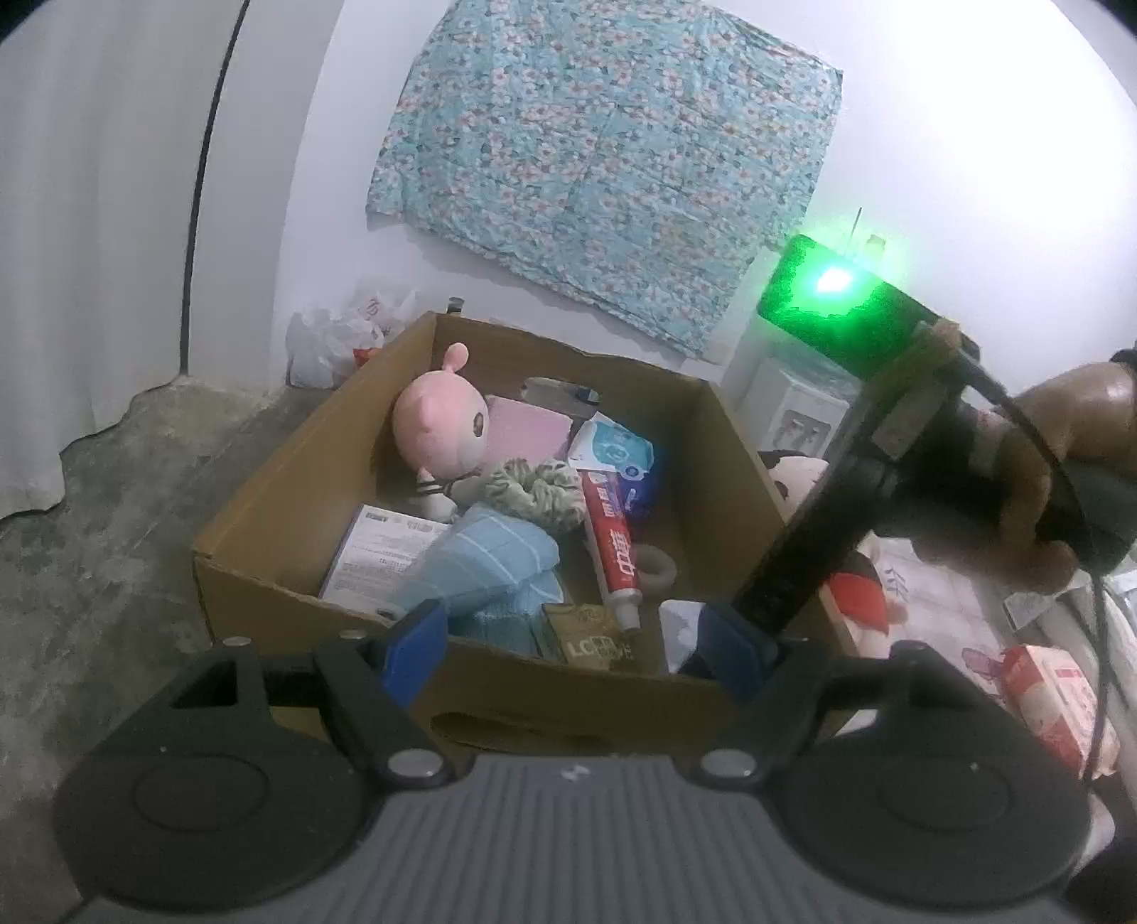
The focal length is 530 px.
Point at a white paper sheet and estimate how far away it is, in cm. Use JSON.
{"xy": [377, 551], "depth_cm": 33.0}
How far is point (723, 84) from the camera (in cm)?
130.6
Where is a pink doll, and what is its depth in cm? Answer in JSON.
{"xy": [445, 434], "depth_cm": 38.4}
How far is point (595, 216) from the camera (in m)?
1.55
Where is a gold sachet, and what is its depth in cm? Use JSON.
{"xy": [587, 637], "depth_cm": 30.2}
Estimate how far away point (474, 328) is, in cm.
49.4
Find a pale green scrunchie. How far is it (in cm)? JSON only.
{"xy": [537, 491], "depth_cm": 37.7}
